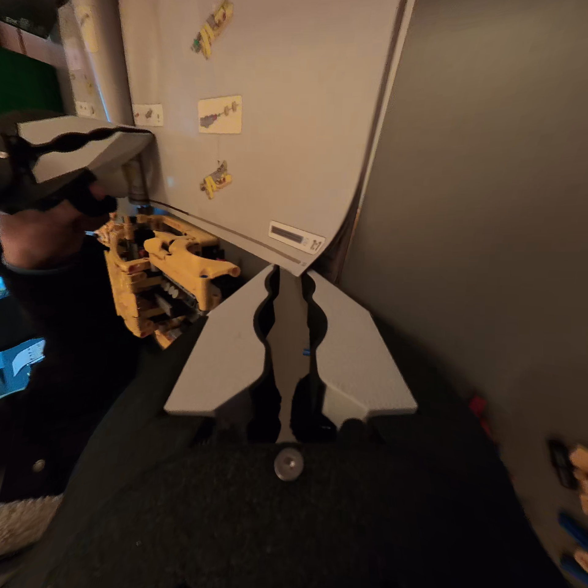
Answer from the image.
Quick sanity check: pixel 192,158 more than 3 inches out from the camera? yes
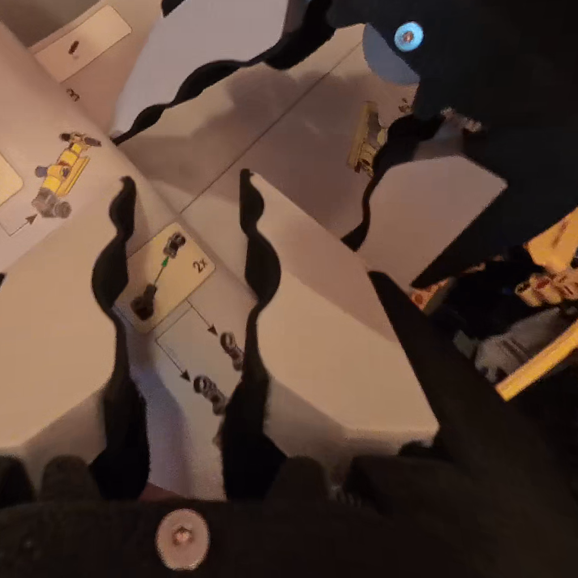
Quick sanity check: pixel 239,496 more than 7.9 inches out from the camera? no
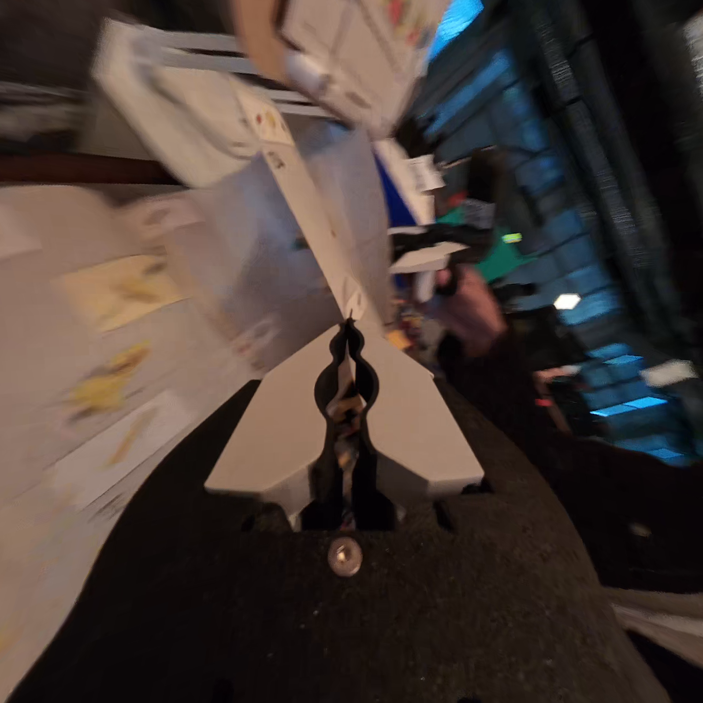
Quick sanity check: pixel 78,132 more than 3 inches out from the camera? yes
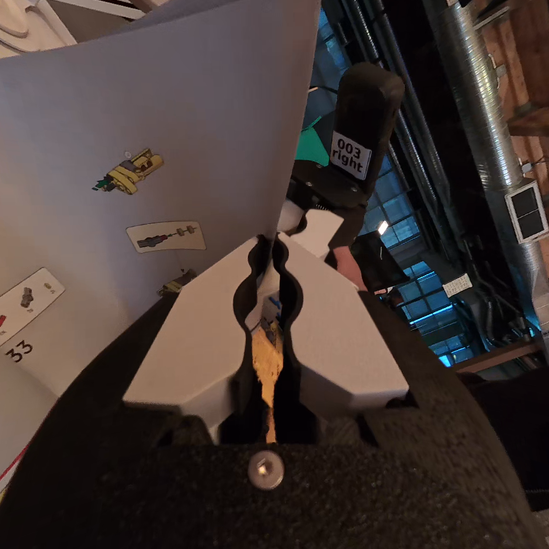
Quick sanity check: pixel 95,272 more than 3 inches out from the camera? yes
